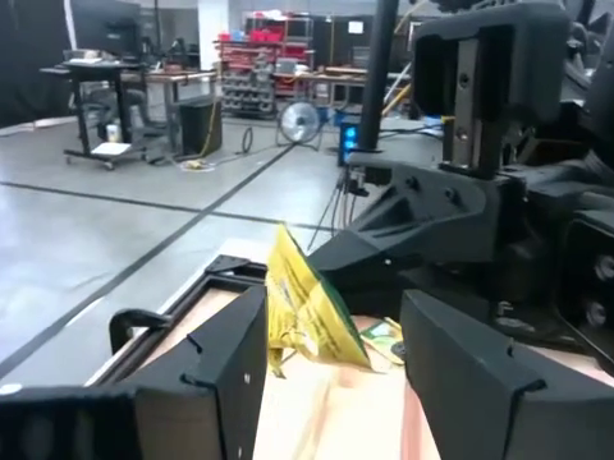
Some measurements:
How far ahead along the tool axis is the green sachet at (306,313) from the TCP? approx. 2.6 centimeters
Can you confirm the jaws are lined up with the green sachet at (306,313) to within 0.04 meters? yes
